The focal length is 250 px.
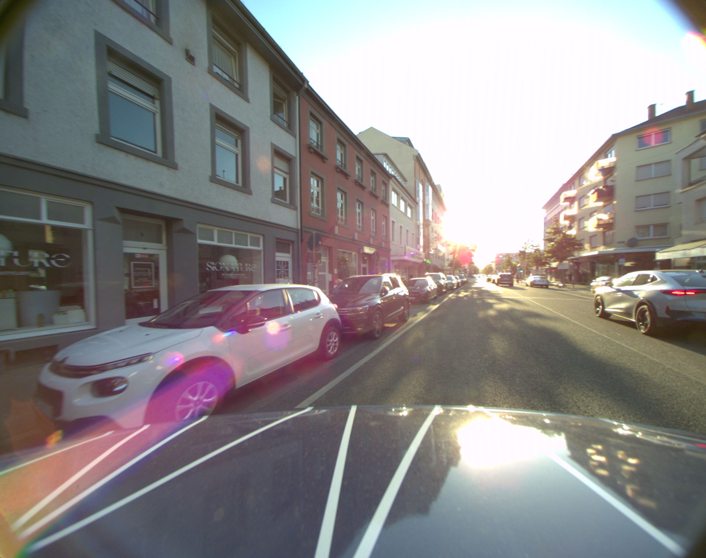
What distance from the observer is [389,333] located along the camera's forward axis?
7.57 metres

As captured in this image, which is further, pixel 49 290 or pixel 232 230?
pixel 49 290

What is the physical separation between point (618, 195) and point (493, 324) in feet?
104

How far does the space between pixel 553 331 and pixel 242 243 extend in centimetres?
986

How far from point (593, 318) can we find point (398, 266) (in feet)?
50.3

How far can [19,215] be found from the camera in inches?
166

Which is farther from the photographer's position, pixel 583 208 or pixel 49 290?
pixel 583 208

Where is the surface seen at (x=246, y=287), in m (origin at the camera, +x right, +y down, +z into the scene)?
(-4.20, 0.20, 9.65)

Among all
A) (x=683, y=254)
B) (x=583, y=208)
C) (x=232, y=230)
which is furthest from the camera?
(x=583, y=208)

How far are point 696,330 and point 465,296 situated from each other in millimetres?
13610

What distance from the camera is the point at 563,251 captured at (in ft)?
97.2

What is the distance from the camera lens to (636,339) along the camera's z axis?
20.3 ft

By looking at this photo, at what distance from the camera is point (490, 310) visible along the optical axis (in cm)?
1126

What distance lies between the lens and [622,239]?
86.8 ft

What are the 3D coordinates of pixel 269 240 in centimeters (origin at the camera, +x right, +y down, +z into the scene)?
(-309, -152, 904)

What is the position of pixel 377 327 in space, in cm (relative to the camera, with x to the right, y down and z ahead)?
(59, 115, 625)

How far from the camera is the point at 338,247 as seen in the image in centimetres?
1343

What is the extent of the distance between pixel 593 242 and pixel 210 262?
43291 millimetres

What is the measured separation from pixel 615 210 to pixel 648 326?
102 ft

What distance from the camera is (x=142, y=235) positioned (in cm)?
615

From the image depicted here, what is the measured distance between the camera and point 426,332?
24.4ft

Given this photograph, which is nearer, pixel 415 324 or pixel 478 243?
pixel 415 324

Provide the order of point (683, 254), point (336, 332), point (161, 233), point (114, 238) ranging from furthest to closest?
1. point (683, 254)
2. point (161, 233)
3. point (114, 238)
4. point (336, 332)
